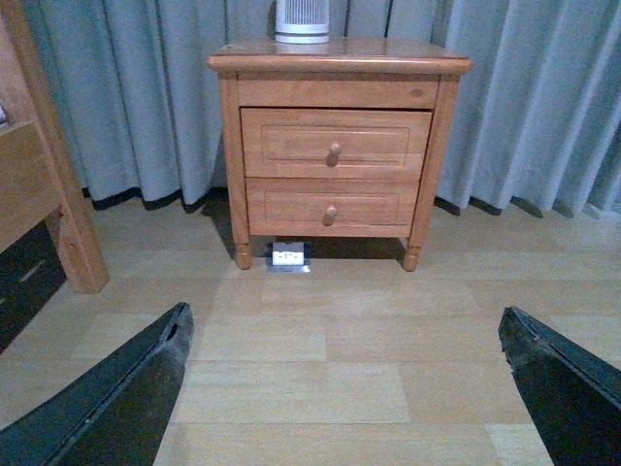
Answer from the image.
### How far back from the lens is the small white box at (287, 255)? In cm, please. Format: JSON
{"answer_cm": 95.4}

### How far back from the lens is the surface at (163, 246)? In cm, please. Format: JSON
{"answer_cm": 106.0}

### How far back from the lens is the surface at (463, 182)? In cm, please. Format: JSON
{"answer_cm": 112.0}

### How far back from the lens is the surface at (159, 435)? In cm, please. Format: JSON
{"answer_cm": 8.6}

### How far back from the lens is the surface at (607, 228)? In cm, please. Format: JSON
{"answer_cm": 116.7}

